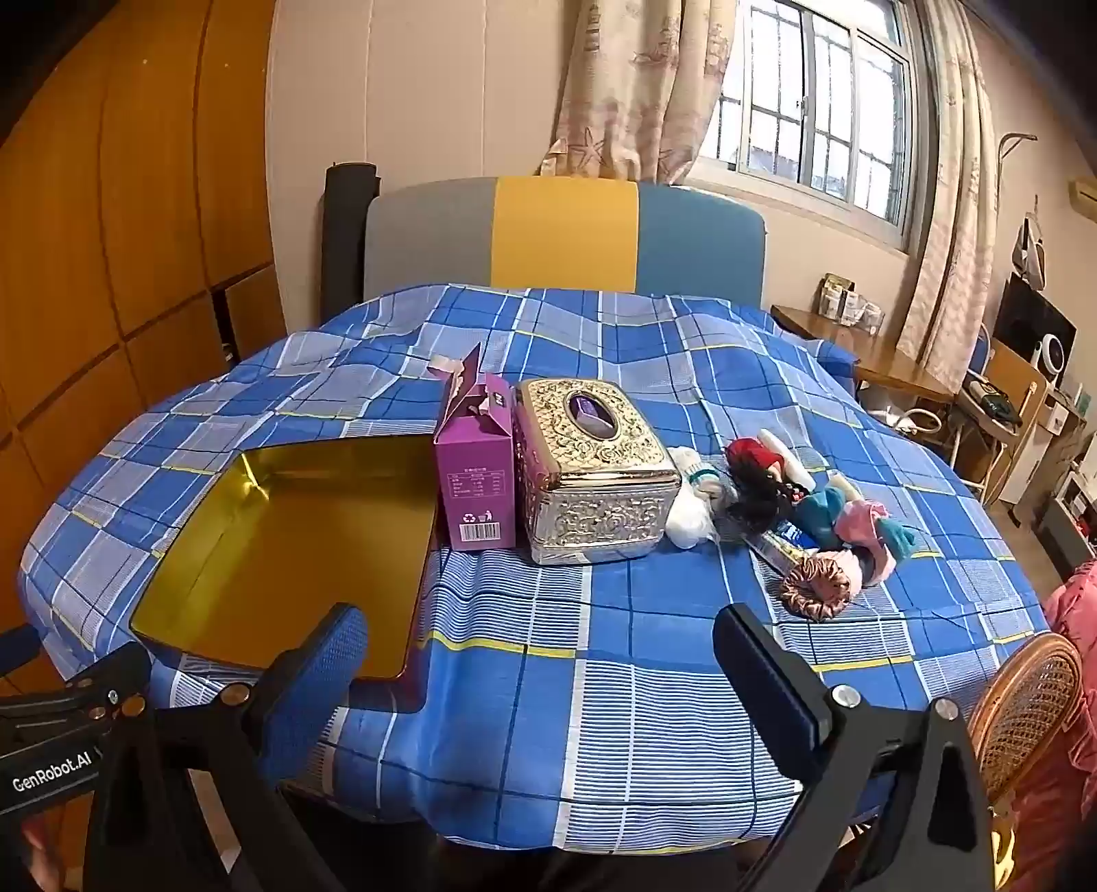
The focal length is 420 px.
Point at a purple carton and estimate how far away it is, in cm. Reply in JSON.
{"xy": [474, 438], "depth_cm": 31.5}
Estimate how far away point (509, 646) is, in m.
0.30
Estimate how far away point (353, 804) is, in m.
0.21
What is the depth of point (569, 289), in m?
1.02
